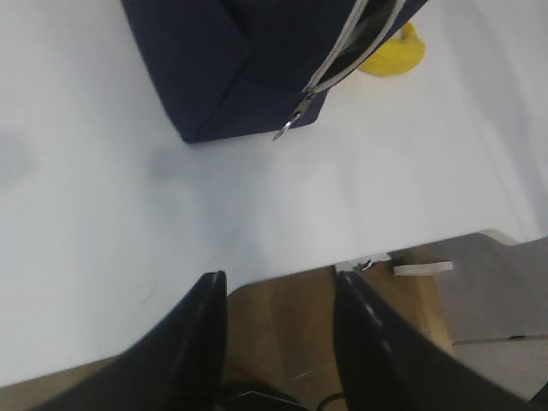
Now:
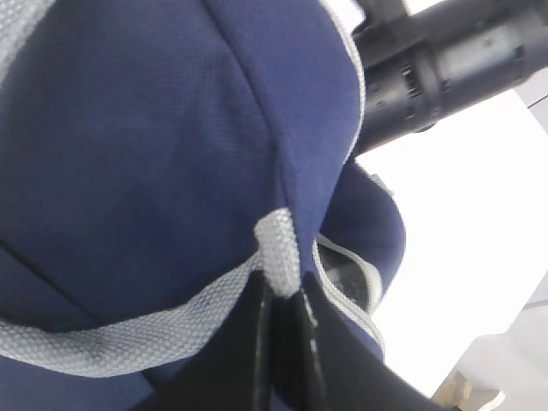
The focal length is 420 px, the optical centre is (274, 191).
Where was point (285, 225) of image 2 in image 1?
out of view
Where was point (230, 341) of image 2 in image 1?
on the gripper
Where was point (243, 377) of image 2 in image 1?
on the gripper
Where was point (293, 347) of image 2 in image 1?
on the gripper
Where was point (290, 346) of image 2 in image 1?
on the gripper
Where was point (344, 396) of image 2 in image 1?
on the gripper
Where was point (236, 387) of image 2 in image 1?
on the gripper
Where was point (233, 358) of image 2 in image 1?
on the gripper
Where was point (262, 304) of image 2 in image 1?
on the gripper
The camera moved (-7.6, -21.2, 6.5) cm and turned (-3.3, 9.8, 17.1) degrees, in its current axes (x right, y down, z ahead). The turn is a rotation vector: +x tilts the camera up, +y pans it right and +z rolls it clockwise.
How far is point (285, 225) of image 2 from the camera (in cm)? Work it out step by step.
Match in image 1: out of view, so can't triangulate
Estimated depth ≈ 10.1 cm
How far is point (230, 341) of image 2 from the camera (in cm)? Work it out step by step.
Match in image 1: it moves with the camera, so can't triangulate
Estimated depth ≈ 8.1 cm
